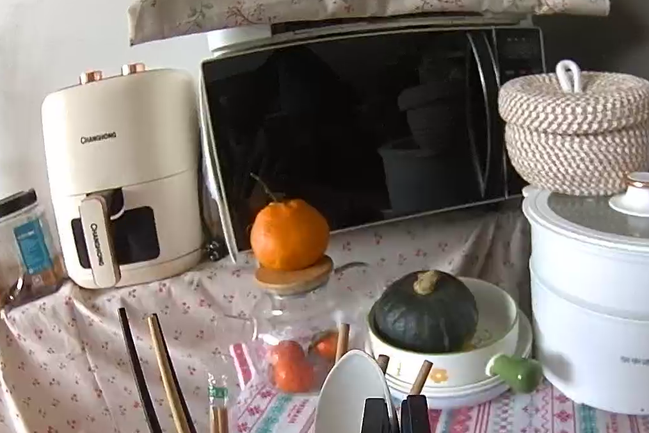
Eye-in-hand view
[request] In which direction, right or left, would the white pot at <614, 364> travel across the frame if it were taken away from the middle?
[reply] right
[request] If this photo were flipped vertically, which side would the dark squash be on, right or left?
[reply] right
